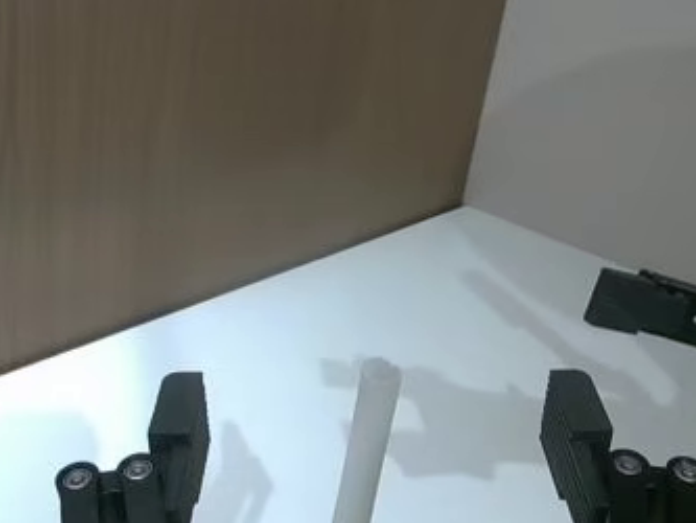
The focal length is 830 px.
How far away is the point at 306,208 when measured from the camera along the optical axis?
2.297ft

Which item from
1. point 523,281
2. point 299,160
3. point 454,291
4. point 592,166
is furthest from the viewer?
point 592,166

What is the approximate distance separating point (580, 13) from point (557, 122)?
11.2 cm

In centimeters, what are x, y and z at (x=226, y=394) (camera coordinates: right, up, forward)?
(-7.7, -8.4, 52.7)

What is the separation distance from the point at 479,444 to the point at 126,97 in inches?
12.06

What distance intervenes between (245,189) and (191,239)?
0.060 m

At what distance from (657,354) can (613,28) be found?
32.4cm

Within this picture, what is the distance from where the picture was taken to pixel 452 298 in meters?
0.717

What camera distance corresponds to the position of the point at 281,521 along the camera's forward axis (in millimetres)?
429

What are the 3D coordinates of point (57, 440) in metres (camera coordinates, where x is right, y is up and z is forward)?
(-0.161, -0.099, 0.459)

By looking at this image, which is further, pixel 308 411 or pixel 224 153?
pixel 224 153

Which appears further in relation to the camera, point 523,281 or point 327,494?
point 523,281

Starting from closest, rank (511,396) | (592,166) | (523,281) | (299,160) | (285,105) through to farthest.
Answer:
(511,396) < (285,105) < (299,160) < (523,281) < (592,166)

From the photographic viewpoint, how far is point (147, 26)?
0.494 metres

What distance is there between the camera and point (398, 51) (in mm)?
722

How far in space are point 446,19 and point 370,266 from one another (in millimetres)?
242

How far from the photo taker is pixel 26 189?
47.0 centimetres

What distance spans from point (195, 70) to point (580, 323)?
1.280 ft

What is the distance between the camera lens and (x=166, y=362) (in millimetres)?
548

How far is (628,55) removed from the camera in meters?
0.792

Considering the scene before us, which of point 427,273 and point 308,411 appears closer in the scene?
point 308,411

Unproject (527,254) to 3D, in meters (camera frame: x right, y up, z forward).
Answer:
(0.184, 0.008, 0.845)

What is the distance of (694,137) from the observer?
0.780m
